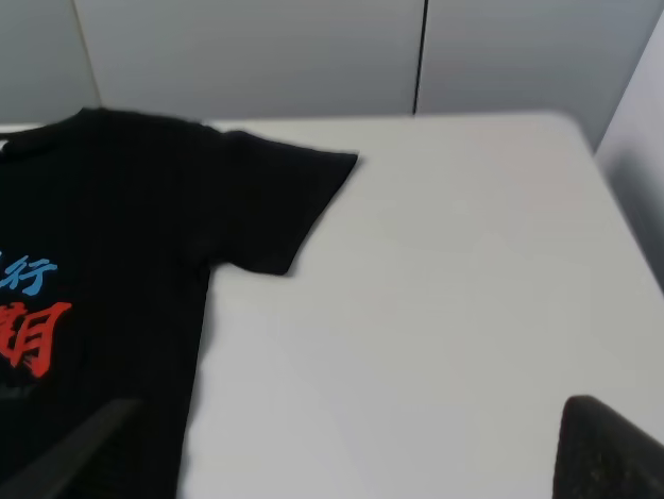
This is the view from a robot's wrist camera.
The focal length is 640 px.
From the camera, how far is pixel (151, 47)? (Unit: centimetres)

Roughly 72.5 cm.

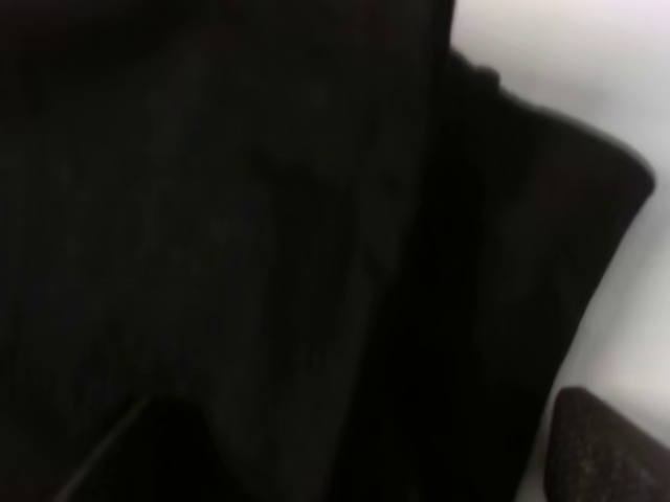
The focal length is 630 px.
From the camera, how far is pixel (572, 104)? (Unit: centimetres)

Roughly 12.9 cm.

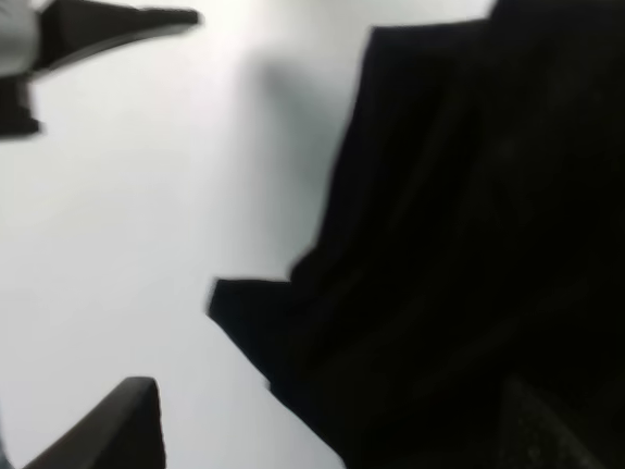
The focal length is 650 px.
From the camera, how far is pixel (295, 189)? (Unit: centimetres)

Roughly 26.4 cm.

